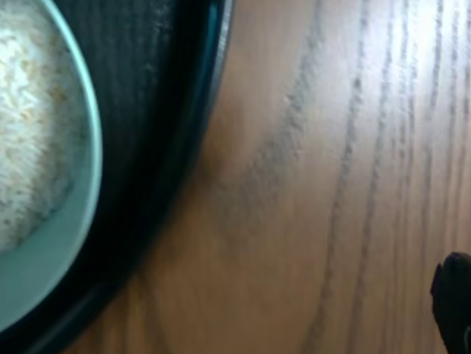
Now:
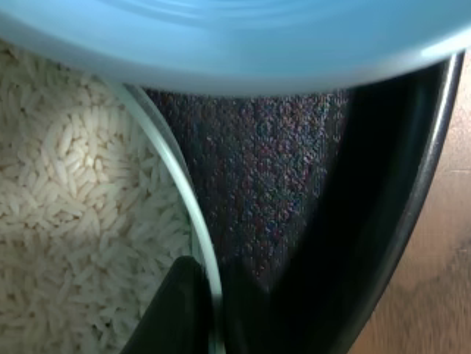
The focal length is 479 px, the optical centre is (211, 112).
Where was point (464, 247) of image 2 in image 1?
[265, 148]
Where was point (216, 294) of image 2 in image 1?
on the gripper
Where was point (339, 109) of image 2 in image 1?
[164, 43]
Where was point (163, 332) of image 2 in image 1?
on the gripper
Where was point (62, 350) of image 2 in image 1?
out of view
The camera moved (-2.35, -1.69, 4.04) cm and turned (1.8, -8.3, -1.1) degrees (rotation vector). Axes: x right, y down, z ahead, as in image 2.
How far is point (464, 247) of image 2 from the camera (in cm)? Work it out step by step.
In image 1: (265, 148)
Lens distortion: small
Corrected for the turn = (265, 148) rotated by (-1.8, 8.3, 1.1) degrees = (336, 166)
Parallax in x = 336 - 464 = -128 px
Pixels from centre = 336 - 211 = 125 px
Depth = (focal length * move right - pixels from centre * move ahead) / parallax = (479 * (-2.35) - 125 * 4.04) / (-128) = (-1125.65 - 505) / (-128) = -1630.65 / (-128) = 12.7 cm
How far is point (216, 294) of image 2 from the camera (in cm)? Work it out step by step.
In image 1: it moves with the camera, so can't triangulate
Depth by eye ~ 8.2 cm
